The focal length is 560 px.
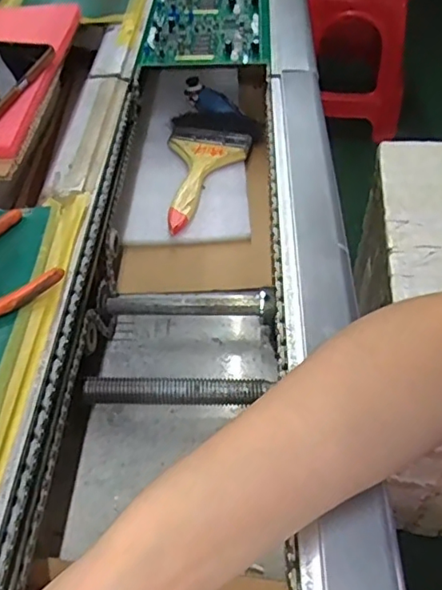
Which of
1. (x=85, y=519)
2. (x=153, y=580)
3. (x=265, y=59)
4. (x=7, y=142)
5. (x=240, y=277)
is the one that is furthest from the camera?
(x=265, y=59)

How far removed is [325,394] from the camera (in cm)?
25.5

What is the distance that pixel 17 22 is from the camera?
624 millimetres

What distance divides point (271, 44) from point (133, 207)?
0.831ft

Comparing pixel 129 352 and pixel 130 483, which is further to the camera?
pixel 129 352

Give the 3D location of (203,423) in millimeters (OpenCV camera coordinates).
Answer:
(-14, 102, 445)

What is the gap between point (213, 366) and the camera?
482mm

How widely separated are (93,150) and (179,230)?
0.12m

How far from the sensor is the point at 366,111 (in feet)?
5.98

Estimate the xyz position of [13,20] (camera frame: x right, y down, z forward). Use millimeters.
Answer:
(-236, -312, 626)

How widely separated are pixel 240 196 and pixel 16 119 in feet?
0.79

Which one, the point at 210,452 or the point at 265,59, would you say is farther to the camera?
the point at 265,59

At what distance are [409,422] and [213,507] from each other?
99mm

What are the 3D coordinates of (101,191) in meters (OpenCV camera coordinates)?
(-0.103, -0.089, 0.477)

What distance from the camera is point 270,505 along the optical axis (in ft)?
0.78

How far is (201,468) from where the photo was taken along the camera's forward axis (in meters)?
0.23

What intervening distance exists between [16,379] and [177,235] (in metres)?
0.27

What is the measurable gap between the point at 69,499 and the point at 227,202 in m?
0.34

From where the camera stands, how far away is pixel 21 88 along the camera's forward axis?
20.66 inches

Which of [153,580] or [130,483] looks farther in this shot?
[130,483]

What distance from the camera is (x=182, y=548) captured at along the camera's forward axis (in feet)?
0.72

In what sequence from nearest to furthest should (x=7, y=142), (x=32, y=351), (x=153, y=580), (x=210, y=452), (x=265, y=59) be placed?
(x=153, y=580) → (x=210, y=452) → (x=32, y=351) → (x=7, y=142) → (x=265, y=59)

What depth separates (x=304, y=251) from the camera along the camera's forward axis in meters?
0.41
